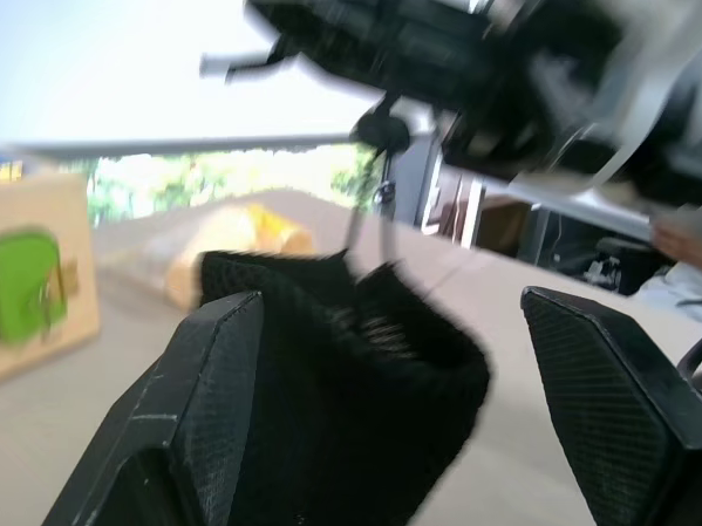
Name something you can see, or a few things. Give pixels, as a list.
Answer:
- pouch [349,397]

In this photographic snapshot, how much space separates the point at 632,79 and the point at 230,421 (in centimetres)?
13.7

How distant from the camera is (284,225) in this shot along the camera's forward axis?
0.474 metres

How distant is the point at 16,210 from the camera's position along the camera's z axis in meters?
0.265

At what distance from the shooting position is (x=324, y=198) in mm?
801

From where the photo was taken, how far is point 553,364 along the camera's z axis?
0.295 ft

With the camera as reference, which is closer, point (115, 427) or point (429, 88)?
point (115, 427)

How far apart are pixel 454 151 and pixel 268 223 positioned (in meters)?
0.340

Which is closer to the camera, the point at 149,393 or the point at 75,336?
the point at 149,393

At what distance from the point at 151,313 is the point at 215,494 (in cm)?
36.3

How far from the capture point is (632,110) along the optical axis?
13.0 cm

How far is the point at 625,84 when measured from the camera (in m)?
0.130

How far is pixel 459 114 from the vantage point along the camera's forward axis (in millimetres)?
143

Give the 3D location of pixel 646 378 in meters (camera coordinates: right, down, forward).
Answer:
(0.042, 0.016, 0.064)

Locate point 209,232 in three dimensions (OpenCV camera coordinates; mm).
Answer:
(-130, -28, 424)

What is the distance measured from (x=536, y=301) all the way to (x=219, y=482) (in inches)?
2.82

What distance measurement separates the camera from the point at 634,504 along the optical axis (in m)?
0.063

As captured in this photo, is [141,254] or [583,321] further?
[141,254]
